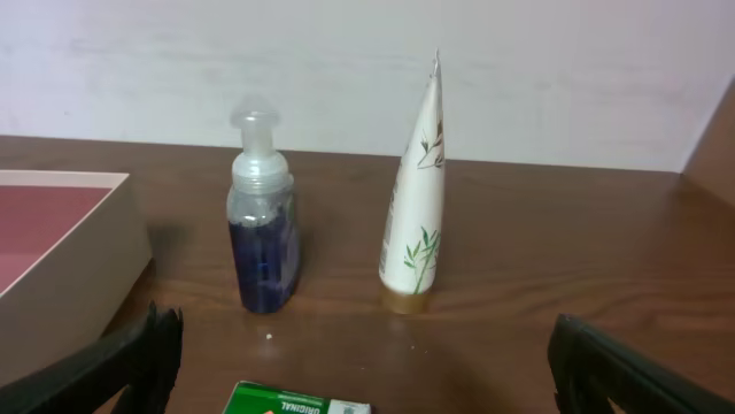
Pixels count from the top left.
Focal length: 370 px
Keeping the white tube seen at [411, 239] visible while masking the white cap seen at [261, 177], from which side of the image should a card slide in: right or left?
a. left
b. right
a

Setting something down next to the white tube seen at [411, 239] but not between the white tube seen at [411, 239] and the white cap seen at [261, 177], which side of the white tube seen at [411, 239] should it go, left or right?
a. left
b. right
b

